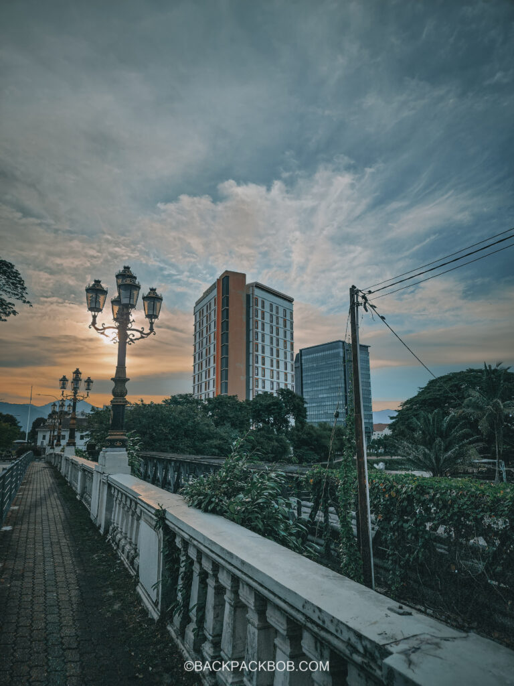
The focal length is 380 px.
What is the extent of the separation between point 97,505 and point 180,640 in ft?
17.6

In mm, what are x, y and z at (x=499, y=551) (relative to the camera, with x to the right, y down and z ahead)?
(4032, 3465, 6352)

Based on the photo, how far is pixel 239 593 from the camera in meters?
2.22

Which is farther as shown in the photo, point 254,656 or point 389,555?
point 389,555

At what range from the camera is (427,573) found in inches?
292

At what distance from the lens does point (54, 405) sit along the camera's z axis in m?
34.7

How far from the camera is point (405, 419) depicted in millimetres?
49219

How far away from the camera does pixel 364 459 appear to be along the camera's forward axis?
8.55 meters

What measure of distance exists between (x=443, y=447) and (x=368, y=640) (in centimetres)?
2909

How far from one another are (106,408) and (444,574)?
19201 mm

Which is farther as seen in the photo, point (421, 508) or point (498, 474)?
point (498, 474)

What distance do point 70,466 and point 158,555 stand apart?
1338 cm

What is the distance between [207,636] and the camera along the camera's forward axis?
8.21ft

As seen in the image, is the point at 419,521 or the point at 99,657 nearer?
the point at 99,657

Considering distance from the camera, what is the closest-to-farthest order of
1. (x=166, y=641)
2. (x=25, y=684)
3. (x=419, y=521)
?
(x=25, y=684) < (x=166, y=641) < (x=419, y=521)

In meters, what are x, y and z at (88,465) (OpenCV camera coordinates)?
(-4.18, 3.04, 9.45)

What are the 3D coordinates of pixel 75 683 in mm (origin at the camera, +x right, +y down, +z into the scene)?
(-1265, 2378, 2670)

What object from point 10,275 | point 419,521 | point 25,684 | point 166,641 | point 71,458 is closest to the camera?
point 25,684

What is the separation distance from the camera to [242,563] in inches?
84.5

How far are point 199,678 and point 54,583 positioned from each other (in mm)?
3029

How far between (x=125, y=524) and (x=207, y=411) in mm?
46939

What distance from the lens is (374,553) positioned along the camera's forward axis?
9023 millimetres

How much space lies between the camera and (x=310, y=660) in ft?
5.79
